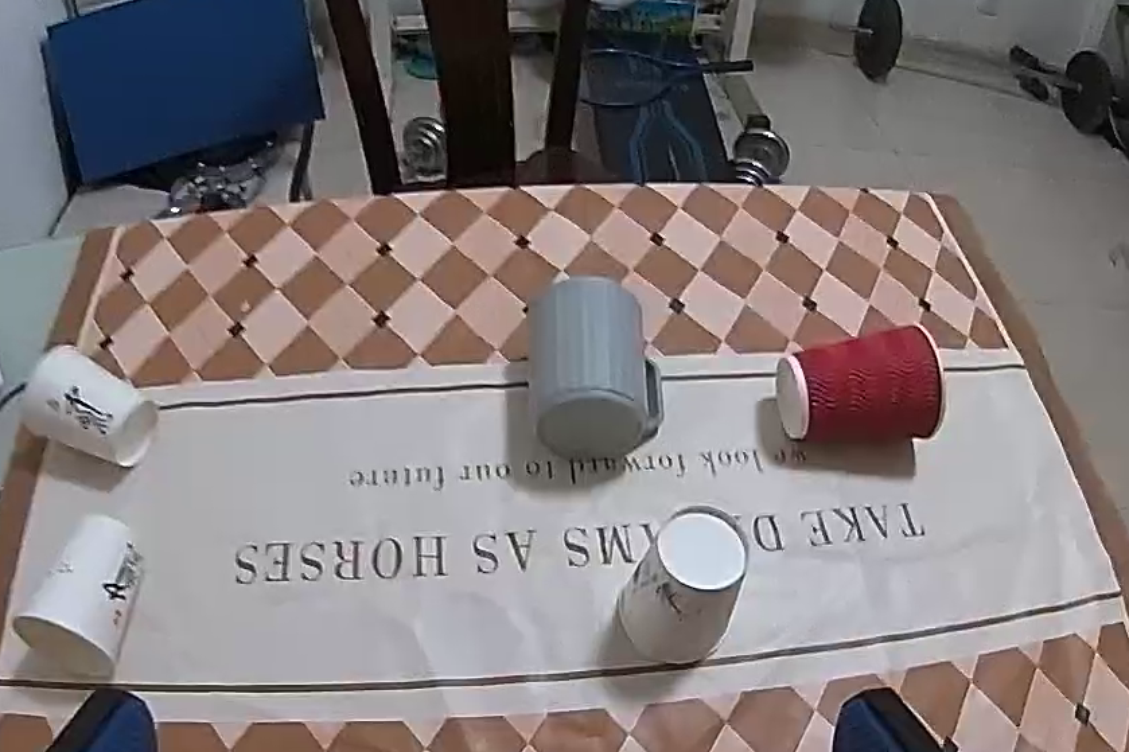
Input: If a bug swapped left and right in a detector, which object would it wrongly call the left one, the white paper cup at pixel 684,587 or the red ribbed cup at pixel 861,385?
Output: The red ribbed cup
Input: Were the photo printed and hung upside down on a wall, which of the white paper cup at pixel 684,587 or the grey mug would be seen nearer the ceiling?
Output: The white paper cup
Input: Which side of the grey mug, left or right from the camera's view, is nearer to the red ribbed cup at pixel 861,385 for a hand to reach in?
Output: Right
